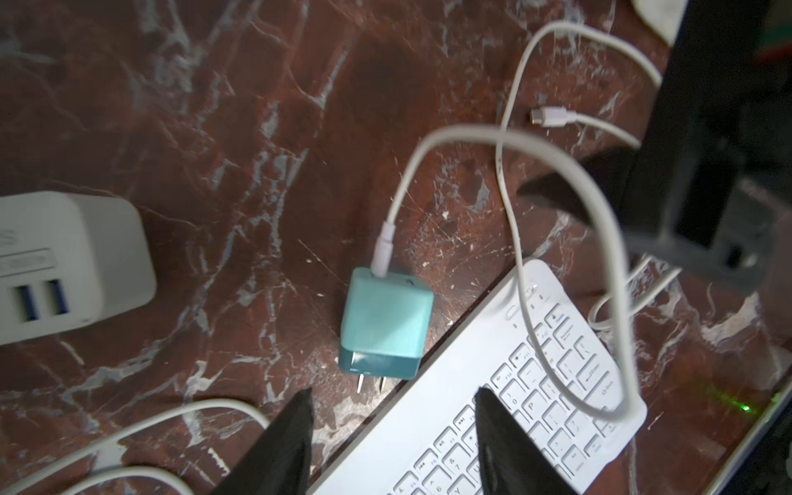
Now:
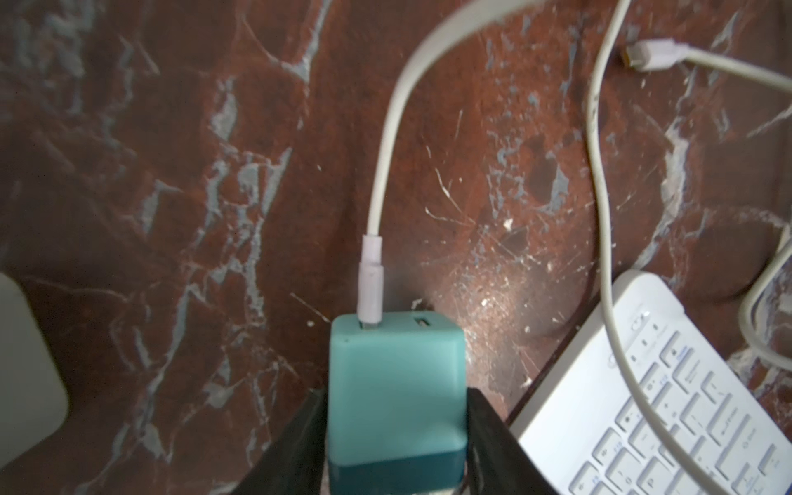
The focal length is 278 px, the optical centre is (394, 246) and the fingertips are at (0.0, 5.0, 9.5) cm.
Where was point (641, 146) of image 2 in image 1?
[543, 175]
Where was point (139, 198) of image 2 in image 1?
[213, 168]
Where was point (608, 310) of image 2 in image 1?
[522, 280]
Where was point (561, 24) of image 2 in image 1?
[492, 88]
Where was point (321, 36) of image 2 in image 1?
[334, 82]
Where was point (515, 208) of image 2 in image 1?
[451, 204]
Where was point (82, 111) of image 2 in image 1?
[187, 112]
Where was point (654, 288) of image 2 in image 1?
[542, 270]
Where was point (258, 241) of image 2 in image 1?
[281, 203]
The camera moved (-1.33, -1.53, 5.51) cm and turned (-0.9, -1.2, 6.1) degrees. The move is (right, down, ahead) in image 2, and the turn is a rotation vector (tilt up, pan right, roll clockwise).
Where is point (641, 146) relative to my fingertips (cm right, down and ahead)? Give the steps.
In image 1: (543, 175)
Lens distortion: small
With the camera's turn undone = (543, 175) rotated by (0.9, 1.2, -6.1) degrees = (542, 153)
Parallax in x = 542 − 641 = -99 px
Pixels from centre = 542 − 394 = 148 px
Depth = (focal length × move right − pixels from centre × move ahead) / parallax = (278 × (-1.33) − 148 × 5.51) / (-99) = (-369.74 − 815.48) / (-99) = -1185.22 / (-99) = 12.0 cm
Right of the camera ≈ 10.7 cm
Down from the camera ≈ -4.0 cm
Offset = (right, down, depth) − fingertips = (10.7, -4.0, 12.0) − (0.0, 5.0, 9.5) = (10.7, -9.0, 2.5) cm
Would the fingertips close on that exact spot? no
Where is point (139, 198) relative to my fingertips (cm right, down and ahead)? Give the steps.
In image 1: (213, 168)
Lens distortion: small
With the camera's turn undone = (213, 168) rotated by (0.9, 1.2, -6.1) degrees = (213, 184)
Parallax in x = 213 − 139 = 74 px
Pixels from centre = 213 − 394 = -181 px
Depth = (focal length × move right − pixels from centre × move ahead) / parallax = (278 × (-1.33) − (-181) × 5.51) / 74 = (-369.74 − (-997.31)) / 74 = 627.57 / 74 = 8.5 cm
Right of the camera = (x − centre x) × depth / focal length = (139 − 394) × 8.5 / 278 = -7.8 cm
Down from the camera = (y − centre y) × depth / focal length = (198 − 246) × 8.5 / 278 = -1.5 cm
Offset = (right, down, depth) − fingertips = (-7.8, -1.5, 8.5) − (0.0, 5.0, 9.5) = (-7.8, -6.5, -1.0) cm
Would the fingertips close on that exact spot? no
